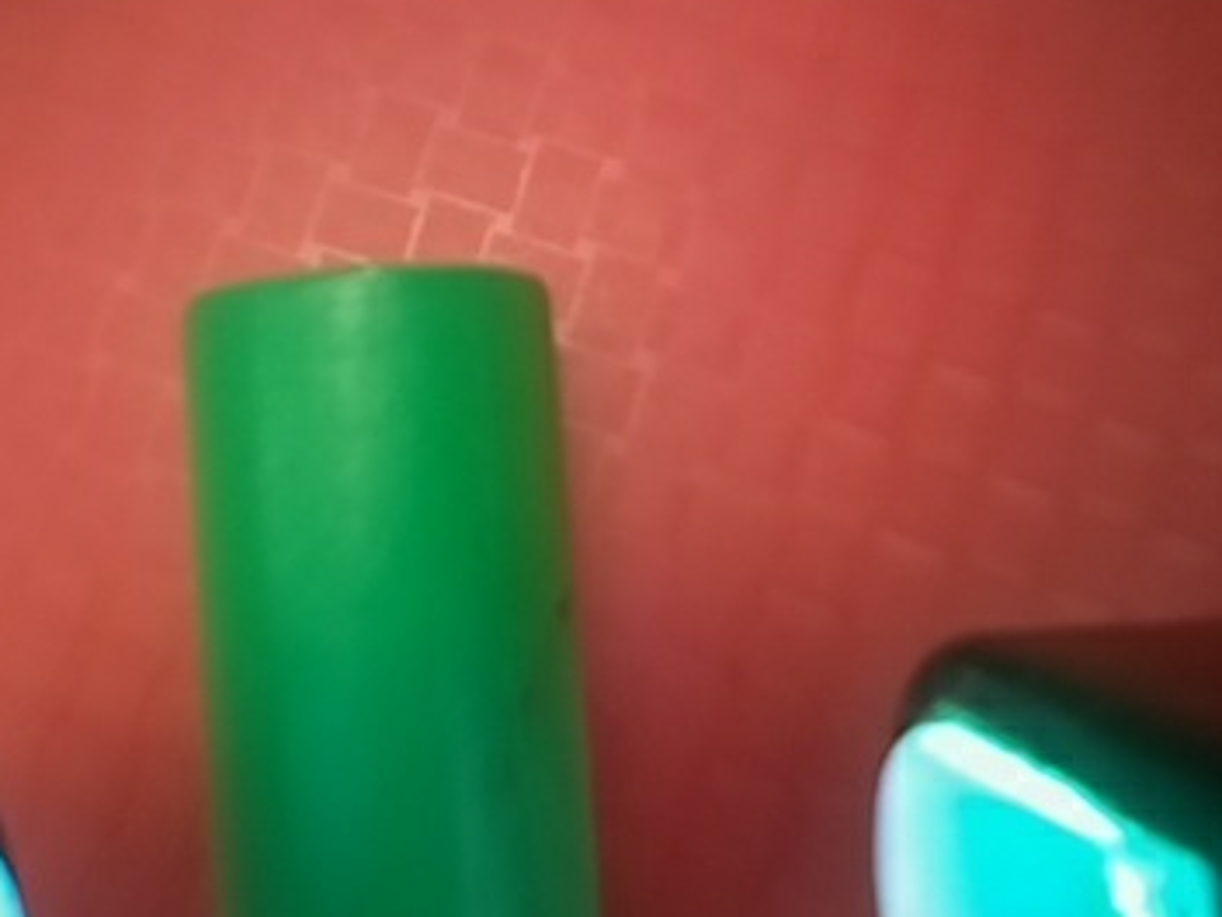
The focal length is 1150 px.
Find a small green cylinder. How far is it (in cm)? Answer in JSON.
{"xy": [397, 724], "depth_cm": 7.9}
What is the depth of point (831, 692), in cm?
10.4
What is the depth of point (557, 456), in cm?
8.8
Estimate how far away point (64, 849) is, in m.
0.106
